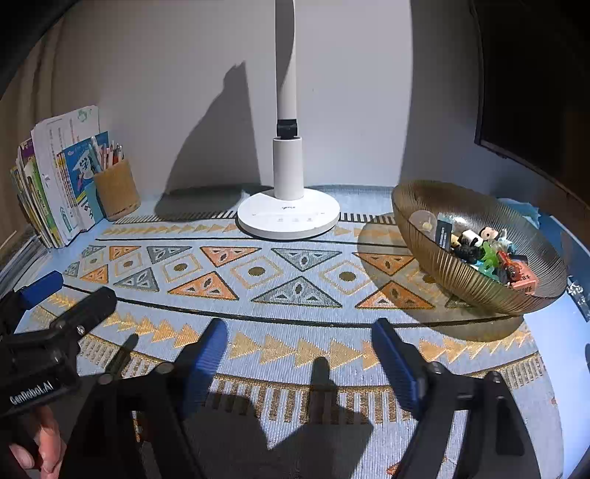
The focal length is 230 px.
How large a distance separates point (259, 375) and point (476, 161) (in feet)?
1.723

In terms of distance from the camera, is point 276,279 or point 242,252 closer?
point 276,279

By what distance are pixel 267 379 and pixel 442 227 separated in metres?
0.274

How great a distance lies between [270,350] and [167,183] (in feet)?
1.493

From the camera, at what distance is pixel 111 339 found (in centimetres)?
16.5

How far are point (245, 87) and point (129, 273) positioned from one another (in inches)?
14.12

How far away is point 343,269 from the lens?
25.0 cm

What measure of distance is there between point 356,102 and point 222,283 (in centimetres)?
35.6

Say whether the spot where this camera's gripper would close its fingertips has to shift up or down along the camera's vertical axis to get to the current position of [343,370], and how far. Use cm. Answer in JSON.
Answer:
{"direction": "down", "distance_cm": 4.7}

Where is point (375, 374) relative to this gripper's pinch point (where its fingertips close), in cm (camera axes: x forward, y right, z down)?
(2.2, 5.9, 5.1)

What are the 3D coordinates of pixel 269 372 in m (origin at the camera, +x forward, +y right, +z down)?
(0.157, -0.021, 0.085)

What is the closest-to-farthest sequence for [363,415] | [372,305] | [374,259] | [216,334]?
[216,334]
[363,415]
[372,305]
[374,259]

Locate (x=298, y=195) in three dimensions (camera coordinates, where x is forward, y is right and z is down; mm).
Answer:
(358, 1, -106)

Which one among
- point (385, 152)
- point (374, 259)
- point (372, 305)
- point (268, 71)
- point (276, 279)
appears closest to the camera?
point (372, 305)

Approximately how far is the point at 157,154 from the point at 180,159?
0.065 m

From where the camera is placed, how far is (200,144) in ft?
1.249

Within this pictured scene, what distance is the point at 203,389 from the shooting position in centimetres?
7.3

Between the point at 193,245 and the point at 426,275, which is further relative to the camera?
the point at 193,245

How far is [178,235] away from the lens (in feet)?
1.033

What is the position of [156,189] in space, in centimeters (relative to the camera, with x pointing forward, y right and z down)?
(44.3, -33.5, -17.1)

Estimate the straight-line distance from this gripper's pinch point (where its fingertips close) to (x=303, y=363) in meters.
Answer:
0.055

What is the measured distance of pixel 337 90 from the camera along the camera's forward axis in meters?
0.302

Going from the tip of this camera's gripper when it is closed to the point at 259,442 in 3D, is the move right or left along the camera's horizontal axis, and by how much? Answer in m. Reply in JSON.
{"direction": "left", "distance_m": 0.026}

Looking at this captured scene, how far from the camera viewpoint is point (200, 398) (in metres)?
0.069

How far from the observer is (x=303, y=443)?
0.371 ft

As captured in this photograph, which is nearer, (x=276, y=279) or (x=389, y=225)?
(x=276, y=279)

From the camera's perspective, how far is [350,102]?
12.36 inches
